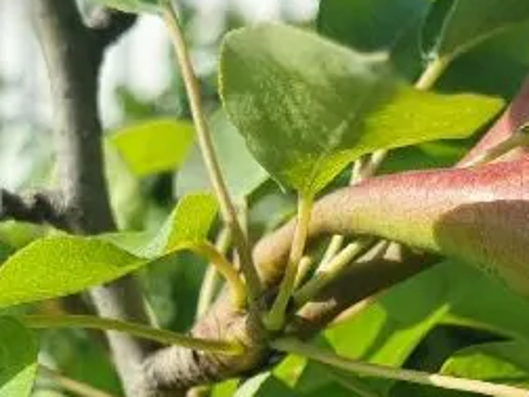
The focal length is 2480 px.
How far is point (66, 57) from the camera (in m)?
0.450
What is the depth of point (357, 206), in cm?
37.0
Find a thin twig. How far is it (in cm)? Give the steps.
Pixel: (210, 150)
Endpoints: (166, 3), (257, 301)
Apparent size = √((257 − 166)² + (301 − 3)²) = 312 px
Physical size ≈ 5.0 cm
Distance from the camera = focal length × physical size / apparent size = 2480 × 5.0 / 312 = 39.7 cm
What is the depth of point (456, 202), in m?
0.357
